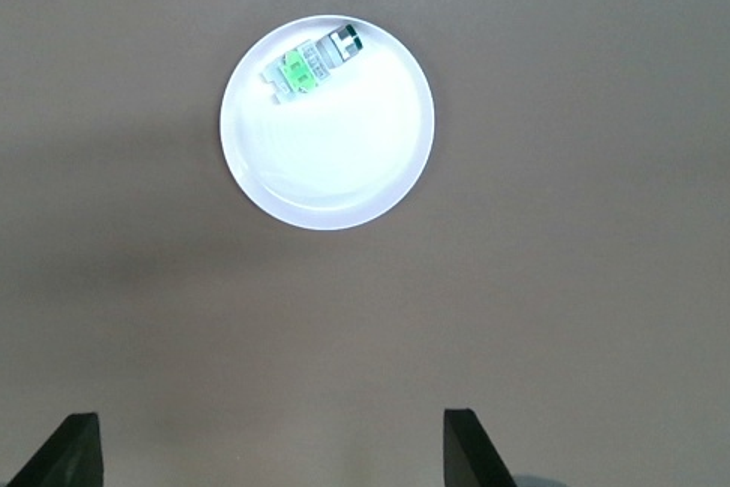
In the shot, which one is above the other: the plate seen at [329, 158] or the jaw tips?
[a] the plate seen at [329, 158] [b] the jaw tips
[a] the plate seen at [329, 158]
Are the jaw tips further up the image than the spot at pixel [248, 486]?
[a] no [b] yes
[b] yes
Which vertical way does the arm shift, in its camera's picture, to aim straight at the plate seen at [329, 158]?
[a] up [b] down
[a] up
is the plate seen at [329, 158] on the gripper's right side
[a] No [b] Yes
[b] Yes
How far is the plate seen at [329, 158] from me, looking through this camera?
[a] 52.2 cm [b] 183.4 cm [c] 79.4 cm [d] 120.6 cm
[a] 52.2 cm
